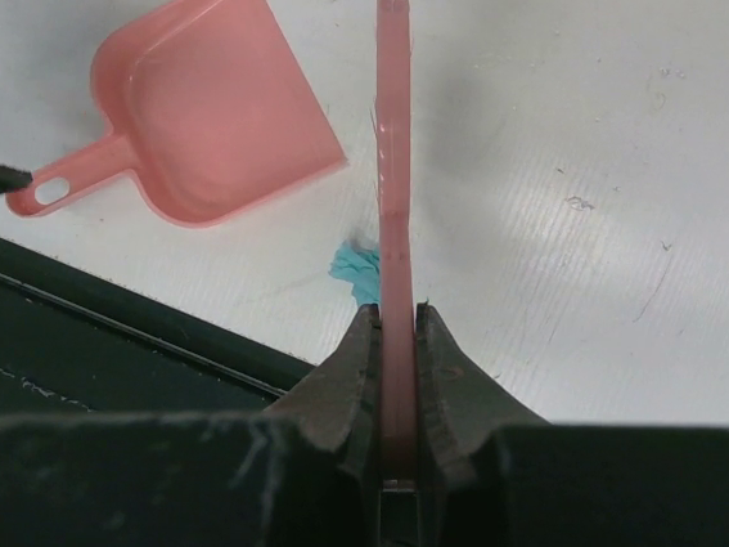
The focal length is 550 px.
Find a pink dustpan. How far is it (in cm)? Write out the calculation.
Position in the image: (217, 138)
Edges: (11, 208), (296, 62)
Span in the image = √((296 − 11)² + (208 − 62)²) = 320 px
Real span ≈ 21.3 cm
Depth = focal length × real span ÷ span in the image = 550 × 21.3 ÷ 320 = 36.6 cm
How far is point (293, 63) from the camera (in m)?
0.36
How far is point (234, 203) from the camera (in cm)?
38.1
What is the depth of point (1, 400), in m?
0.42
